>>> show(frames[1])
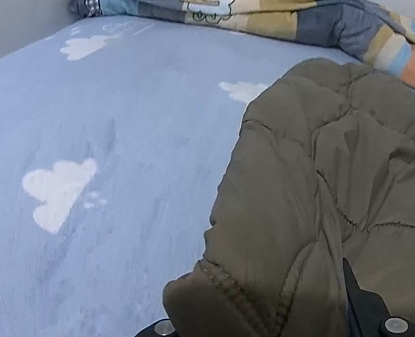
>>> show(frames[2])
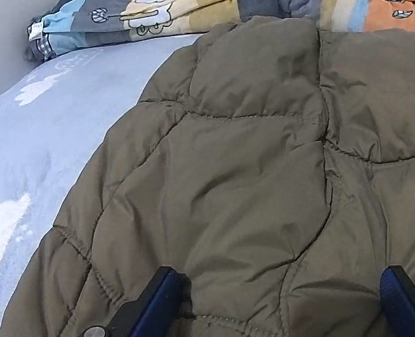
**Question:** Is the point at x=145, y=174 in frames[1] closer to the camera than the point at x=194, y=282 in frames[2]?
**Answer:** no

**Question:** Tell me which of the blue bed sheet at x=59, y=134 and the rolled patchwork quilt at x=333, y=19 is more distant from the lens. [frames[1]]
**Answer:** rolled patchwork quilt

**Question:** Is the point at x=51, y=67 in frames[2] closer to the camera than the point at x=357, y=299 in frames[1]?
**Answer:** no

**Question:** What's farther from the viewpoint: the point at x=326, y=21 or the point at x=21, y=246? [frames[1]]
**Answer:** point at x=326, y=21

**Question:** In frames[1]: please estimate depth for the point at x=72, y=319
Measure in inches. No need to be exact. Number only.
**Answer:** 8

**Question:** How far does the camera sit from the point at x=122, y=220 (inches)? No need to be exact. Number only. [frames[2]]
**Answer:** 5

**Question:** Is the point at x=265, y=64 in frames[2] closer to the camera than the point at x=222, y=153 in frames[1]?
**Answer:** yes

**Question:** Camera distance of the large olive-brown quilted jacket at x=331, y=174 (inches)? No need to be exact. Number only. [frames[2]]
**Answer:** 5

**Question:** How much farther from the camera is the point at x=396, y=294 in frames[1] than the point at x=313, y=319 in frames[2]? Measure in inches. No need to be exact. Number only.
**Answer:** 1

